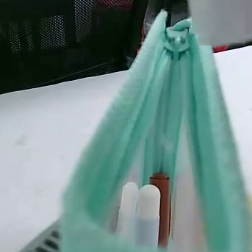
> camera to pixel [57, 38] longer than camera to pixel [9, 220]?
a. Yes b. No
a. Yes
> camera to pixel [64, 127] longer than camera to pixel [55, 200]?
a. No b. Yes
b. Yes
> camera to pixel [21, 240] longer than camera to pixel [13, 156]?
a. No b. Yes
a. No
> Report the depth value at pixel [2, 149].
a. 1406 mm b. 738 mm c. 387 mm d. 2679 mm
c. 387 mm
